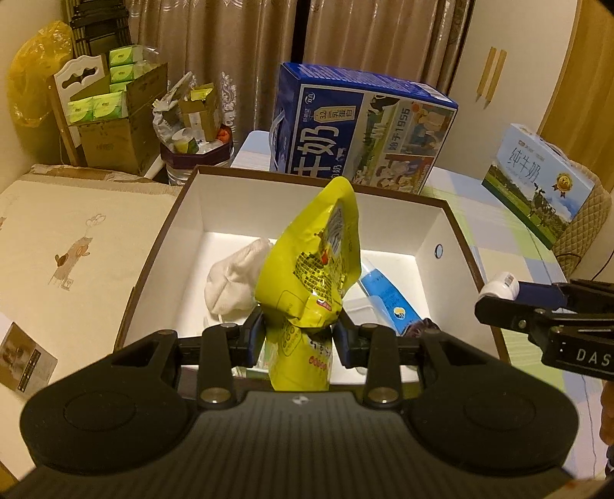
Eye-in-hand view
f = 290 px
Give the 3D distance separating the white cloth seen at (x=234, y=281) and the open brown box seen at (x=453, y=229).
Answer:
28.1cm
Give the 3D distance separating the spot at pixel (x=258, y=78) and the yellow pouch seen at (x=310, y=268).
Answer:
150.7cm
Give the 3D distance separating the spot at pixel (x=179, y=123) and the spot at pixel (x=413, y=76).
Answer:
112.8cm
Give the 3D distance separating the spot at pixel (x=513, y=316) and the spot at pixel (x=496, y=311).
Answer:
1.2cm
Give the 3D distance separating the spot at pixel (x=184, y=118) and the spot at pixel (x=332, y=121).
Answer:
81.2cm
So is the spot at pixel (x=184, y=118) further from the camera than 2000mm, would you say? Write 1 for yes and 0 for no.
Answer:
0
